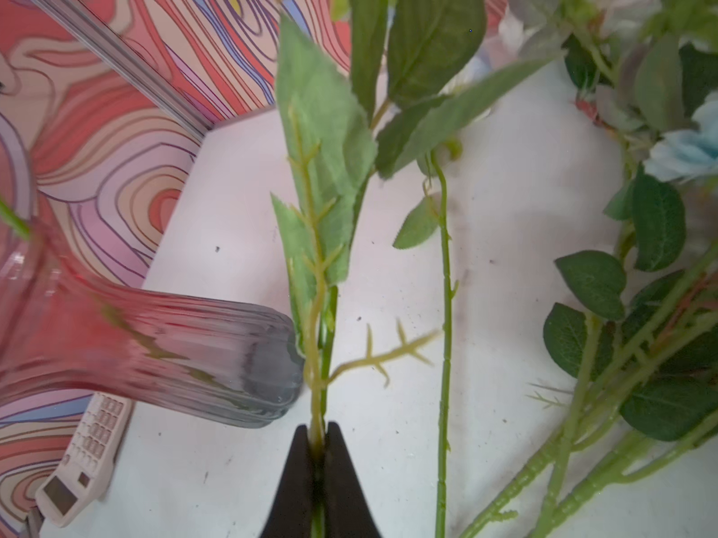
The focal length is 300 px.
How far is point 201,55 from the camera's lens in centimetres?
46.5

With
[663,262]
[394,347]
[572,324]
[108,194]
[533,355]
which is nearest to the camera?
[663,262]

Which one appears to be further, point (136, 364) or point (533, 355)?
point (533, 355)

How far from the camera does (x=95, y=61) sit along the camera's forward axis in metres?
0.458

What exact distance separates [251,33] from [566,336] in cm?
49.6

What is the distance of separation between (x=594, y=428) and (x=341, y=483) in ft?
0.580

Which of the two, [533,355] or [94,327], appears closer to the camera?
[94,327]

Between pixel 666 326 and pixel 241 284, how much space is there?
1.171 feet

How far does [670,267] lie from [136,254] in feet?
2.307

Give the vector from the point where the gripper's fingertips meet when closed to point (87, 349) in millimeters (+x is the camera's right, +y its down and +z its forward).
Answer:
(-128, -10, 46)

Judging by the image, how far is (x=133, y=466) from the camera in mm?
345

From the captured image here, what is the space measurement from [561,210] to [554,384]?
0.111 meters

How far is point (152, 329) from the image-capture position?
171 millimetres

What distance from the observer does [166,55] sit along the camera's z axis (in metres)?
0.480

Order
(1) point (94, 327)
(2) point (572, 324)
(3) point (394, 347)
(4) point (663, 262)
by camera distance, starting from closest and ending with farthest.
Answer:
(1) point (94, 327), (4) point (663, 262), (2) point (572, 324), (3) point (394, 347)

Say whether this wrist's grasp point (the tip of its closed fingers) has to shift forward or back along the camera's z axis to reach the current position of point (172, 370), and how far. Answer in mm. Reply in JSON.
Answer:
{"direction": "forward", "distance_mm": 87}

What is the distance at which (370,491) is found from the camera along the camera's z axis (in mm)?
222

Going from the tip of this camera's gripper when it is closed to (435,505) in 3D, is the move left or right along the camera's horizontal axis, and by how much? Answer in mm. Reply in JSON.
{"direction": "right", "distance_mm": 63}

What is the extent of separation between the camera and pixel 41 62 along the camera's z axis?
0.400 meters

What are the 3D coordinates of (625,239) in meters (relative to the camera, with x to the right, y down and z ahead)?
(0.147, -0.015, 0.195)

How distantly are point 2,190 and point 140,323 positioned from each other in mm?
476

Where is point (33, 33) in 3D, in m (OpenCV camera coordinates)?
(-0.500, -0.342, 0.389)

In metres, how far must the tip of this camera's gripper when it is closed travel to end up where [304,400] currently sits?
0.191

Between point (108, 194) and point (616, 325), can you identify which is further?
point (108, 194)

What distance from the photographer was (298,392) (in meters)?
0.269

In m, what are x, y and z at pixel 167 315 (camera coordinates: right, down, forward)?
(-0.126, 0.029, 0.180)

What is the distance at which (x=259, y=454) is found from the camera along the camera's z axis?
27.1 cm
